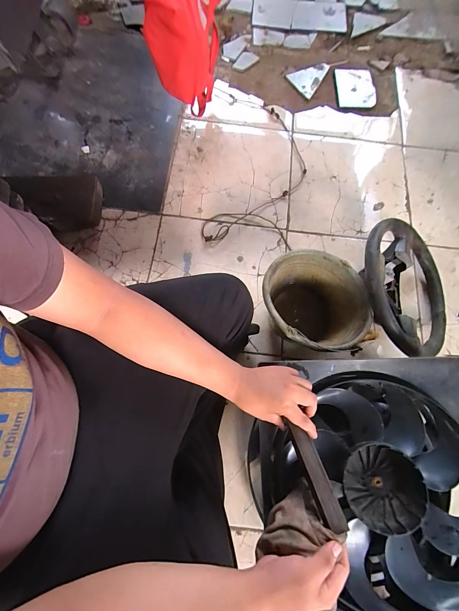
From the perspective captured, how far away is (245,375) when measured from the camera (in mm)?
454

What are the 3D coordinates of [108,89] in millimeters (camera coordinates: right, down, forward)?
(-392, -701, 868)

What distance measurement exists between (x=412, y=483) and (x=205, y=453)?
0.383 metres

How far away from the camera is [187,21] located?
49.7cm

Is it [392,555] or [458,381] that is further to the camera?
[458,381]

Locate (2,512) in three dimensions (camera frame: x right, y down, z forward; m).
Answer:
(-0.231, 0.211, 0.273)

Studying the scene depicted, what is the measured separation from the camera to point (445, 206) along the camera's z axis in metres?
0.820

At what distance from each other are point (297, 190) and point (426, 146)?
1.450ft

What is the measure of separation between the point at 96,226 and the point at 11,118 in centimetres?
47.4

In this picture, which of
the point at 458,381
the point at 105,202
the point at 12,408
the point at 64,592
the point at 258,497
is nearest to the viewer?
the point at 12,408

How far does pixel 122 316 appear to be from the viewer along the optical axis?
1.289ft

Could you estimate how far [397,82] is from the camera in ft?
2.832

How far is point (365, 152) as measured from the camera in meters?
0.887

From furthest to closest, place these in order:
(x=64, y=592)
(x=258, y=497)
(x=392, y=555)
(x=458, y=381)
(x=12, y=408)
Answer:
(x=258, y=497) > (x=458, y=381) > (x=392, y=555) > (x=64, y=592) > (x=12, y=408)

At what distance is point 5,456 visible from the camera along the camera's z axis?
0.280 m

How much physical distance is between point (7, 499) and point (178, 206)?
0.751 metres

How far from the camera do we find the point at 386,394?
540 millimetres

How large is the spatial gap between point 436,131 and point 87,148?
3.642 feet

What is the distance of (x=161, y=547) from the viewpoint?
40.3 centimetres

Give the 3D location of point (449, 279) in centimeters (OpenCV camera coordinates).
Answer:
(63.1, -7.3, 77.1)

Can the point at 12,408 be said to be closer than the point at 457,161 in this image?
Yes

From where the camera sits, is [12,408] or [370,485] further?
[370,485]

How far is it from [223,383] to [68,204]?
2.158 feet
